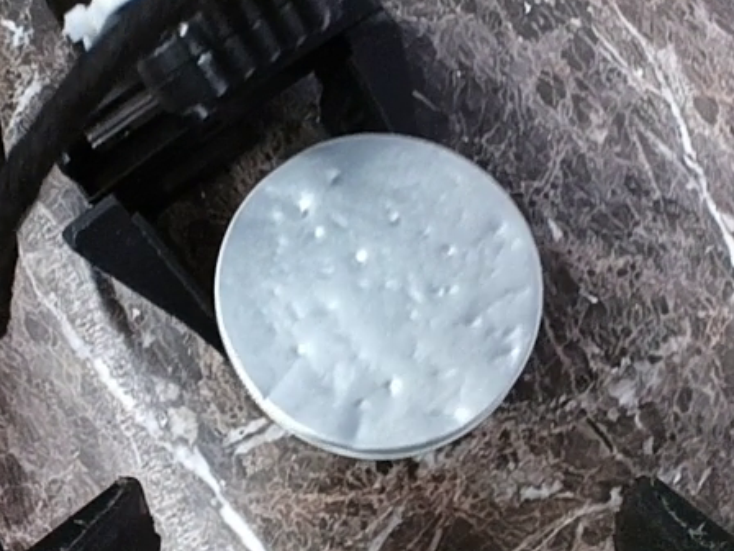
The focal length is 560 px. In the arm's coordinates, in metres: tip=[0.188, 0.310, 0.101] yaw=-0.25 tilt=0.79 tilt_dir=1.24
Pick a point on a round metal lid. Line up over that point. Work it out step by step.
Round metal lid: at (379, 273)
Spot straight below the gripper: (366, 474)
Error right in the image ≈ 0.001 m
Error up in the image ≈ 0.054 m
Image right, in the arm's axes = (cos(yaw), sin(yaw)) = (cos(-0.25), sin(-0.25)) = (0.969, -0.247)
Image up, in the arm's axes = (-sin(yaw), cos(yaw)) = (0.247, 0.969)
Move = error right × image right + error up × image up = 0.001 × (0.969, -0.247) + 0.054 × (0.247, 0.969) = (0.014, 0.052) m
Target = tip + move = (0.188, 0.310) + (0.014, 0.052) = (0.202, 0.362) m
Length of the move = √(0.014² + 0.052²) = 0.054 m
Lined up before the move (within 0.02 m)? 0.054 ≥ 0.02, so no
